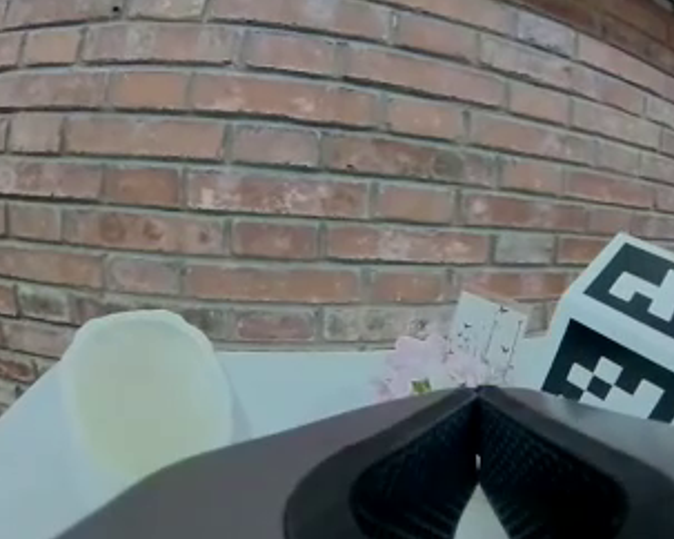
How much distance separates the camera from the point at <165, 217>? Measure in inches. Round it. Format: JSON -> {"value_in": 18}
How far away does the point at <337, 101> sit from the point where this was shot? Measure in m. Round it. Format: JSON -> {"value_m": 0.41}
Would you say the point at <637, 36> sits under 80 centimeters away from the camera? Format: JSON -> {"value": true}
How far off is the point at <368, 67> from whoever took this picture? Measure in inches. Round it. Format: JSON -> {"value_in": 16}
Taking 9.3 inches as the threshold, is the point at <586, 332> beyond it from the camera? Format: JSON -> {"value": false}
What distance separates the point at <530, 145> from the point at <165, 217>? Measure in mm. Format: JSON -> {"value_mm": 517}
